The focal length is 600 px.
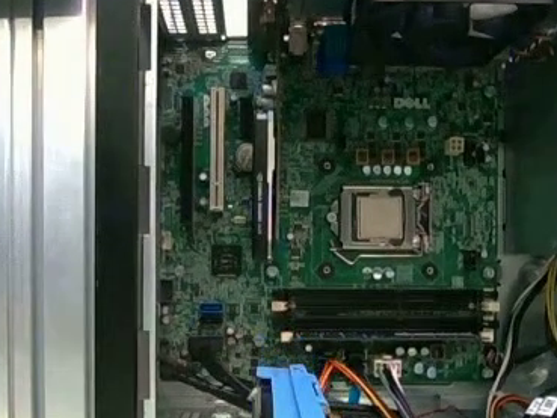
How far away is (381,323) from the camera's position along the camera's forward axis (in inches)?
16.48

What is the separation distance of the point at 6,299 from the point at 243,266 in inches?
7.02

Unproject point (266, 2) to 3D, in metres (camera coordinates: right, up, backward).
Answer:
(-0.007, 0.123, -0.374)

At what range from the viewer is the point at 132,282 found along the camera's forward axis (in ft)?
0.878

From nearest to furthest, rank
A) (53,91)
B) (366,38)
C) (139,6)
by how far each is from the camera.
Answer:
1. (139,6)
2. (366,38)
3. (53,91)

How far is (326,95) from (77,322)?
245 millimetres

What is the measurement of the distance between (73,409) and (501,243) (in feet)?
1.115

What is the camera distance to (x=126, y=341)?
0.866ft

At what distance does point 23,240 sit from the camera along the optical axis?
1.432ft

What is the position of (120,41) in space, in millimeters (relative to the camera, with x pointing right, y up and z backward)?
(-72, 76, -280)

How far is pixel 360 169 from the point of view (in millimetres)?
436

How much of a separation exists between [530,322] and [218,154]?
25.9cm

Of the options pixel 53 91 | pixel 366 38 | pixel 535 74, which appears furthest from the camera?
pixel 53 91

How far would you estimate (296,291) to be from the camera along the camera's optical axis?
1.363 feet

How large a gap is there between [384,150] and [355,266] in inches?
3.33

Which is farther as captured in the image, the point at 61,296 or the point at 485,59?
the point at 61,296

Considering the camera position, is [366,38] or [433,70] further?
[433,70]

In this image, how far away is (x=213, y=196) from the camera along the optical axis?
0.414 meters

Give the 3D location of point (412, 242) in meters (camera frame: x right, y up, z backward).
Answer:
(0.095, -0.024, -0.427)

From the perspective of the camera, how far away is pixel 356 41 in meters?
0.375

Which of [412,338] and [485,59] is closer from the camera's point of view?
[485,59]

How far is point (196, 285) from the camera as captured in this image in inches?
16.53

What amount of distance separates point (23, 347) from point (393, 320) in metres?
0.271
